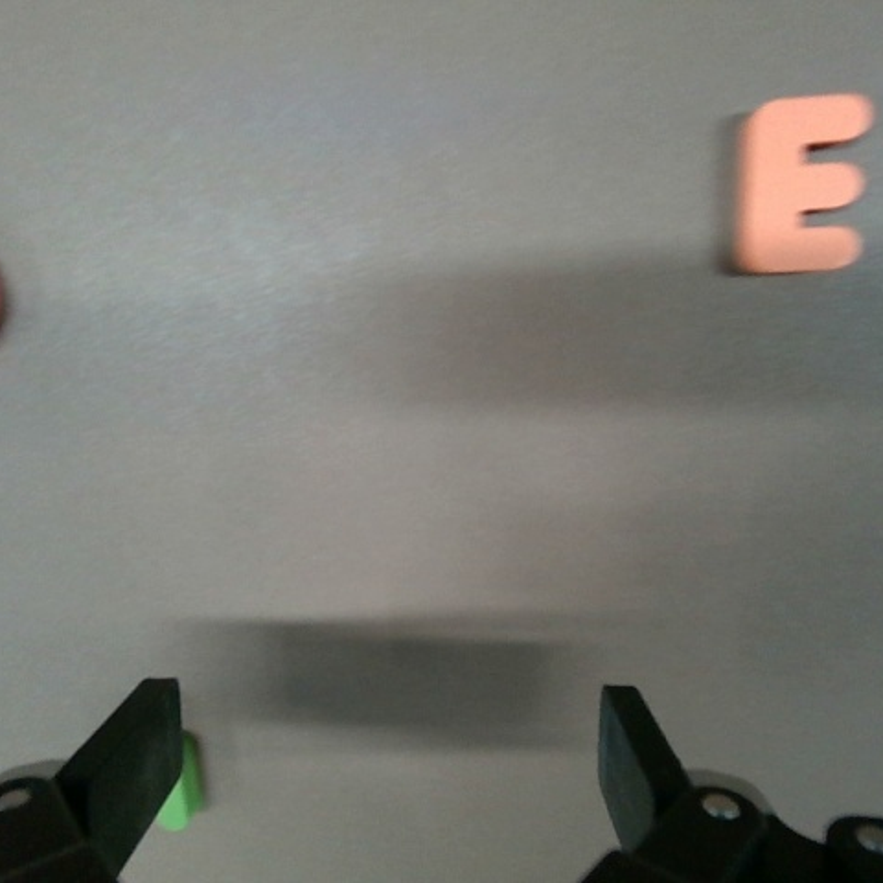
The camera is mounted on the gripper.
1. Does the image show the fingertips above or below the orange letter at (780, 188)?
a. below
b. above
a.
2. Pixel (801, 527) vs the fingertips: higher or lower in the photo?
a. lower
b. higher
b.
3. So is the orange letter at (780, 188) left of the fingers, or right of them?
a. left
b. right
b.
